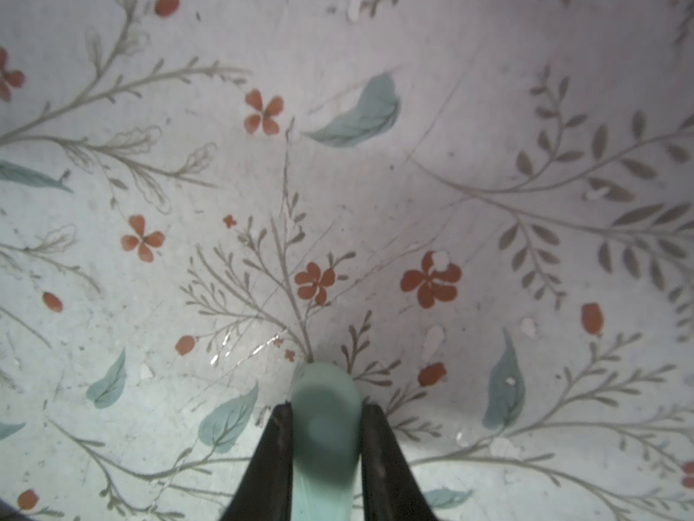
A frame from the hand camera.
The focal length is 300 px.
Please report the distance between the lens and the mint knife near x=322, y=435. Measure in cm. I'd estimate 8.8cm.
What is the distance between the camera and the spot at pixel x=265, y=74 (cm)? I'd estimate 8.5cm.
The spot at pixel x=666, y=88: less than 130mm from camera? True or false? true
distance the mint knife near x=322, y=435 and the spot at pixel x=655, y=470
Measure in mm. The distance is about 111mm.
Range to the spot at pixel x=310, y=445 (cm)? The spot at pixel x=310, y=445 sits about 8.8cm away.
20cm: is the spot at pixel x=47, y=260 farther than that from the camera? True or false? false
